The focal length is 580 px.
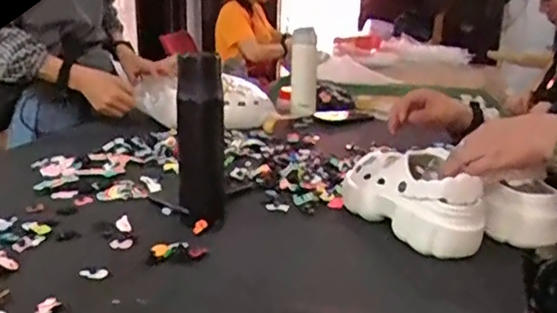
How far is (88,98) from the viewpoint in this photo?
1334 millimetres

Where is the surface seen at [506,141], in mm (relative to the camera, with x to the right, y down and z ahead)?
(283, -18, 722)

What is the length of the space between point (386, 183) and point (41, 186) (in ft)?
1.821

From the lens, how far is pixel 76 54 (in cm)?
154.8

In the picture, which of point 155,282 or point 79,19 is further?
point 79,19

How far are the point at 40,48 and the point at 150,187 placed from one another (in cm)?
53.6

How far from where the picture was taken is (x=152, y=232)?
0.796 m

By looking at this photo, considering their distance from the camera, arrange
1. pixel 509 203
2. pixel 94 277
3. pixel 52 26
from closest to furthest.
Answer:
pixel 94 277
pixel 509 203
pixel 52 26

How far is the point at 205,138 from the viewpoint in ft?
2.729

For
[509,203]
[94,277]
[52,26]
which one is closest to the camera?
[94,277]

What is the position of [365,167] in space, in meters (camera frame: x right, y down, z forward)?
(0.138, 0.017, 0.920)

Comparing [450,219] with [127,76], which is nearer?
[450,219]

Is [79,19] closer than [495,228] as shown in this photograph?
No

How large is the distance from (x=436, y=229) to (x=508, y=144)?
0.138 m

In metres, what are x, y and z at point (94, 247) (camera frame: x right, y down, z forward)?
(-0.240, 0.118, 0.757)

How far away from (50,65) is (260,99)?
0.493 metres

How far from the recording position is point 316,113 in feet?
5.198

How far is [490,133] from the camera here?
2.396ft

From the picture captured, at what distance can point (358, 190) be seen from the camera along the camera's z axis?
0.887m

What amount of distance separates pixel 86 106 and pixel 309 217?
2.489 ft

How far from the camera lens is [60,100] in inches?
54.19

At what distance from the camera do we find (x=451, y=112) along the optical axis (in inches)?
40.29

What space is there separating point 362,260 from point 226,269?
16.6cm
